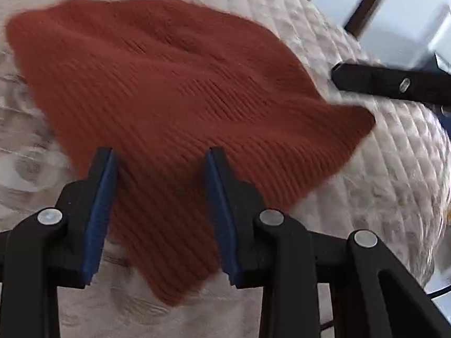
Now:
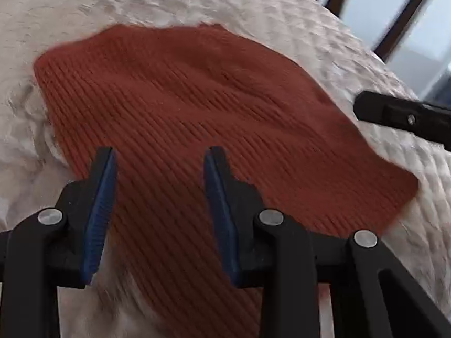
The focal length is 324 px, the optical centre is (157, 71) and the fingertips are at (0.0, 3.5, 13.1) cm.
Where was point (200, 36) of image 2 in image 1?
[150, 5]
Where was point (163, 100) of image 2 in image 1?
[121, 58]
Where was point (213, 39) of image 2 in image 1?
[164, 6]
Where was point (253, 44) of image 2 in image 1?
[203, 10]
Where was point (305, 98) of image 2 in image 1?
[258, 58]
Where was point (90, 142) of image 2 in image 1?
[58, 96]
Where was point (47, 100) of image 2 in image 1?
[19, 64]
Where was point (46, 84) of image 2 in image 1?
[18, 50]
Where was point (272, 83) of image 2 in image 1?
[221, 44]
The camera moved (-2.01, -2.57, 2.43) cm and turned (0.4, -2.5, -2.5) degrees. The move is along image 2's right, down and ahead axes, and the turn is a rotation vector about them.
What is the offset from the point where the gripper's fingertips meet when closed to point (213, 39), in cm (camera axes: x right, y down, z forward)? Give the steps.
In image 1: (164, 6)
Lens distortion: small
Corrected for the turn = (164, 6) rotated by (-0.4, 2.5, 2.5) degrees = (181, 9)
Shift in x = 181 - 213 = -32 px
Pixels from centre = 181 - 157 = 24 px
Depth = (focal length · move right - pixels from centre · move ahead) / shift = (324 · (-2.01) - 24 · 2.43) / (-32) = (-651.24 - 58.32) / (-32) = -709.56 / (-32) = 22.2 cm
Right of the camera = (x - centre x) · depth / focal length = (213 - 157) · 22.2 / 324 = 3.8 cm
Down from the camera = (y - centre y) · depth / focal length = (39 - 71) · 22.2 / 324 = -2.2 cm
Offset = (right, down, depth) - fingertips = (3.8, -2.2, 22.2) - (0.0, 3.5, 13.1) = (3.8, -5.7, 9.1) cm
Would the fingertips close on that exact spot? no
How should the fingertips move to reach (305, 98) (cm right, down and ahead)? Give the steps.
In image 1: (258, 58)
Lens distortion: too large to triangulate
Estimated depth ≈ 19.6 cm
Right of the camera ≈ 9.8 cm
Down from the camera ≈ 1.8 cm
Offset = (right, down, depth) - fingertips = (9.8, 1.8, 19.6) - (0.0, 3.5, 13.1) = (9.8, -1.7, 6.5) cm
Would the fingertips close on that exact spot? no
